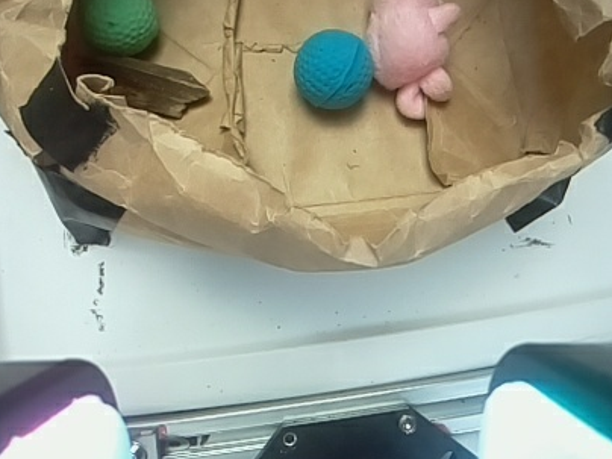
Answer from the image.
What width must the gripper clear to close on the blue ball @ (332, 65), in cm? 4 cm
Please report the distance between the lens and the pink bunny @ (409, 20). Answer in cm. 24 cm
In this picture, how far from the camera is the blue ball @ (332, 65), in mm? 243 mm
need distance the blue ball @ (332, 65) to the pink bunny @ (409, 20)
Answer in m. 0.04 m
